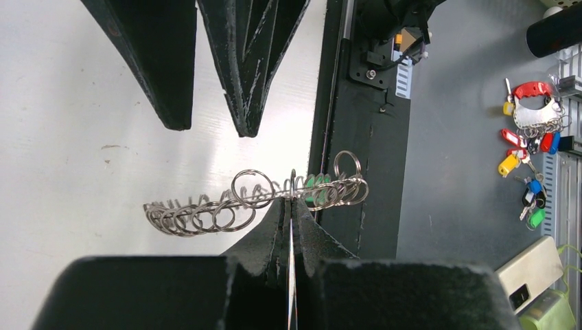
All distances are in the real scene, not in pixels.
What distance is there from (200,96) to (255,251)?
31.3cm

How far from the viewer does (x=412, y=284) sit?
3.2 centimetres

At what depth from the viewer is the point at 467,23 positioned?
0.53 meters

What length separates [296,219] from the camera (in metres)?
0.11

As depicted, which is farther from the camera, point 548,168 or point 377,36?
point 548,168

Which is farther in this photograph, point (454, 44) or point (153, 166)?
point (454, 44)

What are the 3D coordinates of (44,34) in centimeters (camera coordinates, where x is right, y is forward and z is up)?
(-26.0, 30.6, 13.8)

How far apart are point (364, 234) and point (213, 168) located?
225 millimetres

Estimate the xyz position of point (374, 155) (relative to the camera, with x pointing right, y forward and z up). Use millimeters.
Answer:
(116, 436, 18)

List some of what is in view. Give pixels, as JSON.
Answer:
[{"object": "keyring", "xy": [254, 199]}]

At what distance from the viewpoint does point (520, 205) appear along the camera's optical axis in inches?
21.21

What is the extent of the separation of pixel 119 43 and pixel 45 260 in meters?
0.28

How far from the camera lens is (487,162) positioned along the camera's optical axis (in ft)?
1.70

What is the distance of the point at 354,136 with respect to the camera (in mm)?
428

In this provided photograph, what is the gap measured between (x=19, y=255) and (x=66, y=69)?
0.19 metres

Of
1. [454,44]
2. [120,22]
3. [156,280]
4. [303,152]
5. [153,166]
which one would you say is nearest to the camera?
[156,280]

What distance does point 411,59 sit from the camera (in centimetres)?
47.6

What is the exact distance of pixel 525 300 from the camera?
510 millimetres
